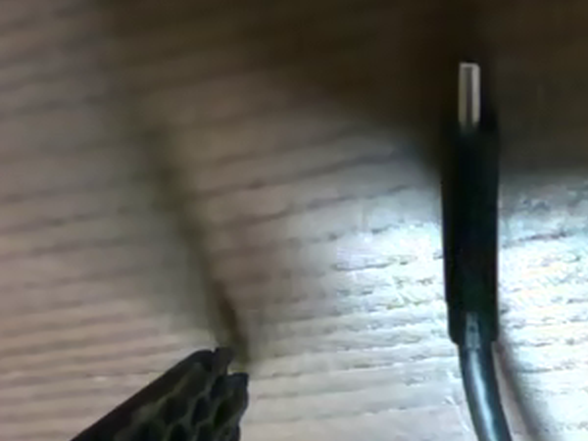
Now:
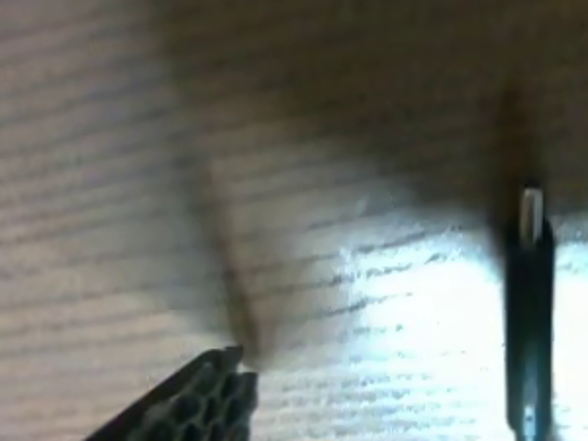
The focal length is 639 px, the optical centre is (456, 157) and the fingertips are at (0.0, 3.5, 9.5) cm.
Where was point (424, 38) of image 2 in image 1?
out of view
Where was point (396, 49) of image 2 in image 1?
out of view
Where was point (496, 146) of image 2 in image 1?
[432, 19]
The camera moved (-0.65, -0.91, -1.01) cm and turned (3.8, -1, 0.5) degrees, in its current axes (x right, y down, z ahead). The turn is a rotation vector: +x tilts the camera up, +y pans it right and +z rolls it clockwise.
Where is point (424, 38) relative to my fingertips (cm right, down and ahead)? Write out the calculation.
Same point in image 1: out of view, so can't triangulate
Depth ≈ 7.6 cm
Right of the camera = (x - centre x) × depth / focal length = (424 - 456) × 7.6 / 639 = -0.4 cm
Down from the camera = (y - centre y) × depth / focal length = (38 - 157) × 7.6 / 639 = -1.4 cm
Offset = (right, down, depth) - fingertips = (-0.4, -1.4, 7.6) - (0.0, 3.5, 9.5) = (-0.4, -4.9, -1.9) cm
Between the fingers? no
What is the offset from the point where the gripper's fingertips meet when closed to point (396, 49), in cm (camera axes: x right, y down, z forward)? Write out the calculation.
Same point in image 1: out of view, so can't triangulate
Depth ≈ 7.7 cm
Right of the camera = (x - centre x) × depth / focal length = (396 - 456) × 7.7 / 639 = -0.7 cm
Down from the camera = (y - centre y) × depth / focal length = (49 - 157) × 7.7 / 639 = -1.3 cm
Offset = (right, down, depth) - fingertips = (-0.7, -1.3, 7.7) - (0.0, 3.5, 9.5) = (-0.7, -4.8, -1.8) cm
Between the fingers? no
